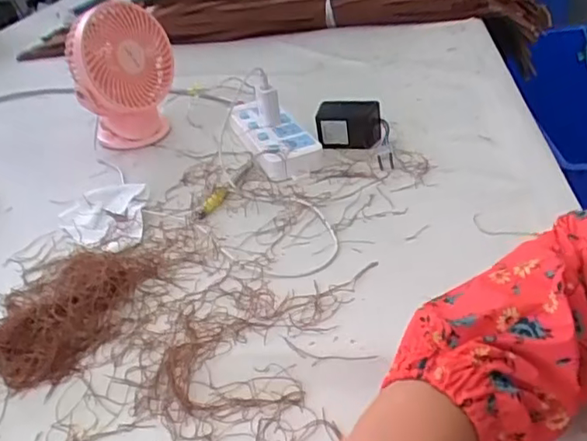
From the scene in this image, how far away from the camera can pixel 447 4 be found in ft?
3.441

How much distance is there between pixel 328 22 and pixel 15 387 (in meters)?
0.885

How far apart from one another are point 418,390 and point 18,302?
0.387 m

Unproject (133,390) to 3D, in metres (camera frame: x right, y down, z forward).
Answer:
(-0.118, 0.125, 0.418)

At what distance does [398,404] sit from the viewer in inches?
11.21

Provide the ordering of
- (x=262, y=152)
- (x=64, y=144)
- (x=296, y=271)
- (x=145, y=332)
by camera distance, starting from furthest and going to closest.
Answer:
(x=64, y=144) → (x=262, y=152) → (x=296, y=271) → (x=145, y=332)

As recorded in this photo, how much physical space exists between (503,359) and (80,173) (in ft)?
3.053

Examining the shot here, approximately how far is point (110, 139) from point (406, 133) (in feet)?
1.305

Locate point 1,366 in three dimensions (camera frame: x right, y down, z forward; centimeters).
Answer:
(-22.8, 11.4, 44.2)

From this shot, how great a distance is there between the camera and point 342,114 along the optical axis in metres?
0.685

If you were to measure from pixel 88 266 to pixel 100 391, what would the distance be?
0.408ft

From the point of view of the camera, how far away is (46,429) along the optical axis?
0.406 metres

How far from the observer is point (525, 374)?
292 mm

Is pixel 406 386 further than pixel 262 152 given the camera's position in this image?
No

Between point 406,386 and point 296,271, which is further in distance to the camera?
point 296,271

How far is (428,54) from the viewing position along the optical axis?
0.909 metres

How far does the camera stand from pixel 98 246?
1.878 ft

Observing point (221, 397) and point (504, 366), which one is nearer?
point (504, 366)

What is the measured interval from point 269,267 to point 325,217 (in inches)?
3.49

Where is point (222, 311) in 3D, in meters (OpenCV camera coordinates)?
(-0.060, 0.077, 0.477)

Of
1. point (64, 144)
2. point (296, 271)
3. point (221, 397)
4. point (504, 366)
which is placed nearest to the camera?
point (504, 366)

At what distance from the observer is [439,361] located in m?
0.292

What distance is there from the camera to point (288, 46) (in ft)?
3.303
